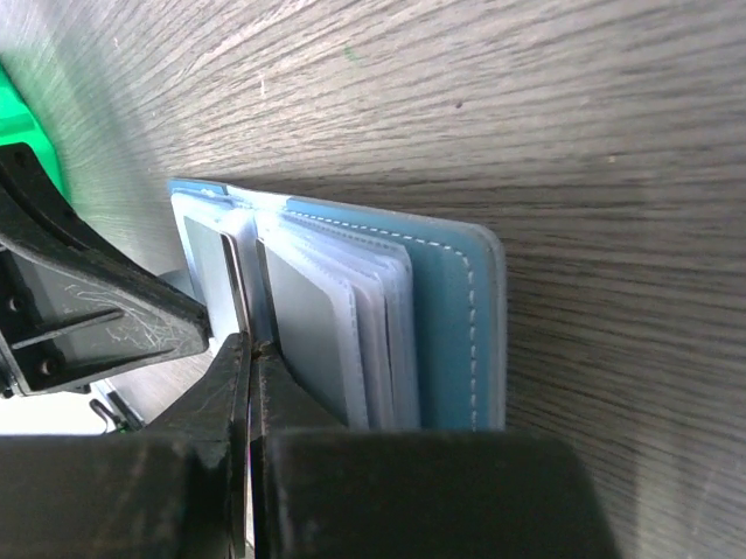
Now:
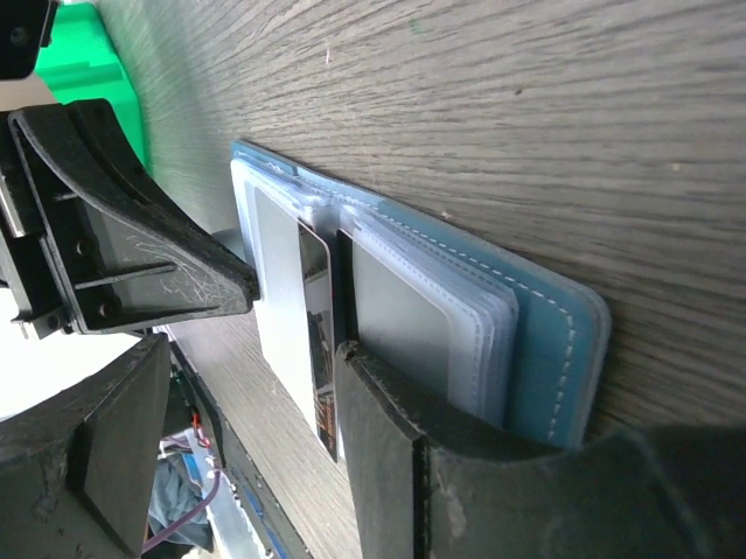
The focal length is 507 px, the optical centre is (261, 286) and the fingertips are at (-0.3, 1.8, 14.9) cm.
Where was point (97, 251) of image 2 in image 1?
[32, 305]
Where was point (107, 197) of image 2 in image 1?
[40, 247]
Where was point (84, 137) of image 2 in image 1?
[6, 184]
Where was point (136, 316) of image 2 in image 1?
[83, 370]
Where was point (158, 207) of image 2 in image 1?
[96, 251]
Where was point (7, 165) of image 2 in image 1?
out of view
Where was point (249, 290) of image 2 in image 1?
[203, 328]
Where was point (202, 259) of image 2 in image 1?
[151, 302]
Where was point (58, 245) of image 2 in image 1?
out of view
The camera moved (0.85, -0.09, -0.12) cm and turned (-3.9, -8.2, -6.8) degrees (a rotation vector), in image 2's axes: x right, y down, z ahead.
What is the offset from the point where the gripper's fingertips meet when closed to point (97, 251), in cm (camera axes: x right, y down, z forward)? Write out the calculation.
Match in image 1: (32, 305)
Lens distortion: small
Without the rotation = (32, 305) rotated by (3.9, 8.2, 6.8) degrees = (116, 249)
Disparity in x = 116 - 97 = 19 px
Pixels from centre = 116 - 261 = -145 px
Depth = (focal length · move right - pixels from centre · move ahead) / disparity = (507 · 0.85 - (-145) · (-0.12)) / 19 = (430.95 - 17.4) / 19 = 413.55 / 19 = 21.8 cm
Right of the camera = (x - centre x) · depth / focal length = (97 - 261) · 21.8 / 507 = -7.1 cm
Down from the camera = (y - centre y) · depth / focal length = (251 - 286) · 21.8 / 507 = -1.5 cm
From the fingertips = (right, down, depth) - fingertips = (-7.1, -1.5, 21.8) - (-0.3, 1.8, 14.9) = (-6.8, -3.3, 6.9) cm
Between the fingers? no
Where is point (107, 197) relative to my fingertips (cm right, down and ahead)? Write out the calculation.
Match in image 1: (40, 247)
Lens distortion: small, but the parallax is too slight for a reliable depth
Depth ≈ 20.6 cm
Right of the camera = (x - centre x) · depth / focal length = (107 - 261) · 20.6 / 507 = -6.3 cm
Down from the camera = (y - centre y) · depth / focal length = (197 - 286) · 20.6 / 507 = -3.6 cm
From the fingertips = (right, down, depth) - fingertips = (-6.3, -3.6, 20.6) - (-0.3, 1.8, 14.9) = (-6.0, -5.4, 5.7) cm
Between the fingers? no
